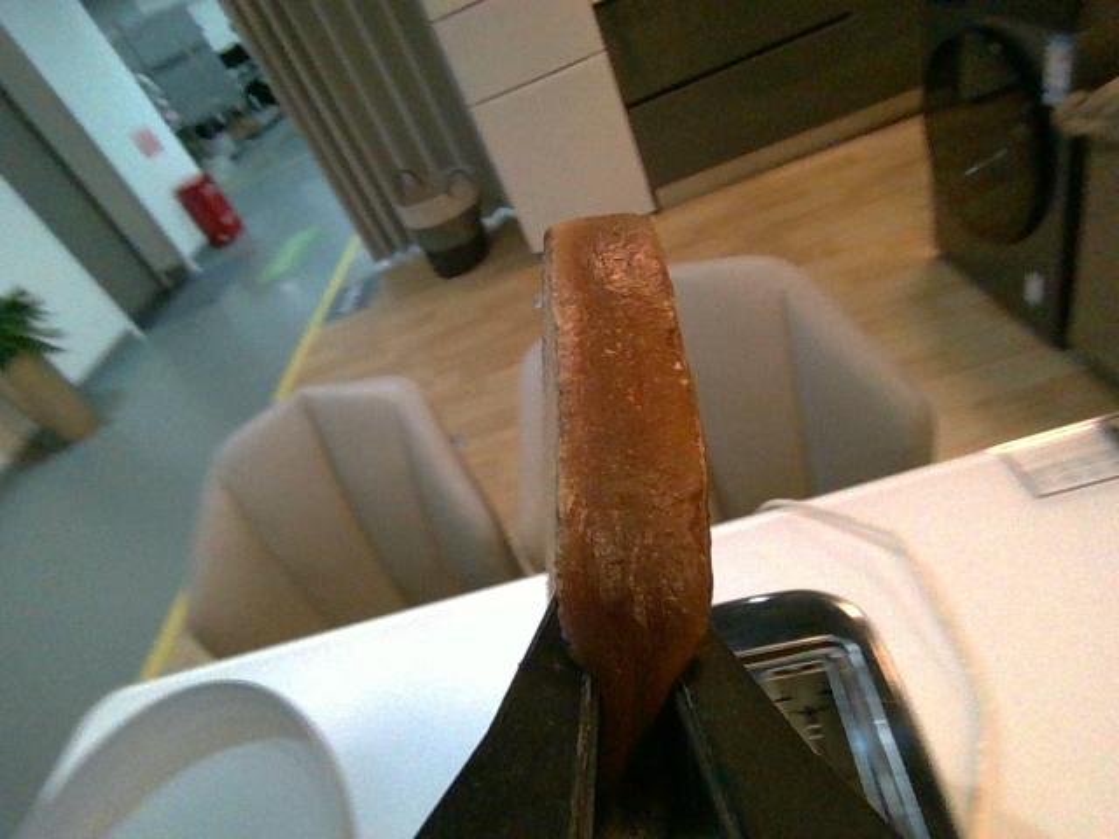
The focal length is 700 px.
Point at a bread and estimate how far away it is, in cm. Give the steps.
Position in the image: (632, 528)
Endpoints: (555, 503), (707, 497)
Span in pixels = √((707 − 555)² + (503 − 497)²) = 152 px
Actual span ≈ 1.8 cm
Distance from the camera = focal length × actual span ÷ span in pixels = 700 × 1.8 ÷ 152 = 8.3 cm
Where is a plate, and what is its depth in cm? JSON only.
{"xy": [219, 761], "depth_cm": 32.0}
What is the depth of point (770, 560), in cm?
69.1
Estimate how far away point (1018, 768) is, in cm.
48.8
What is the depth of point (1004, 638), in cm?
55.6
